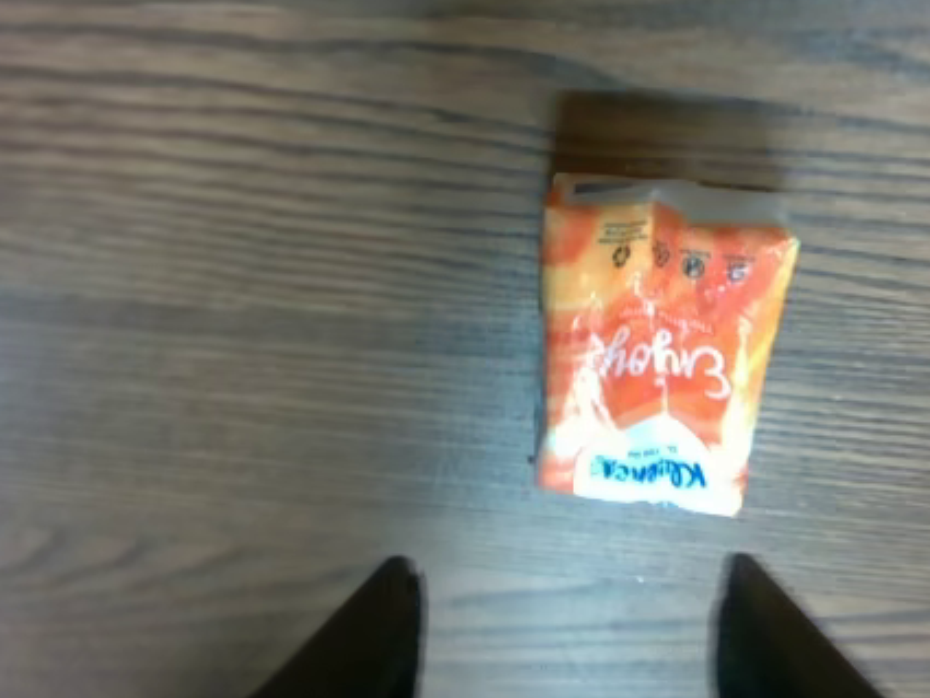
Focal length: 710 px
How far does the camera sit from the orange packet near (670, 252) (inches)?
Around 5.5 inches
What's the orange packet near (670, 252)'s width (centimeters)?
Around 4.7 centimeters
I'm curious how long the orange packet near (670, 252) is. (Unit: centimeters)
Around 7.1 centimeters
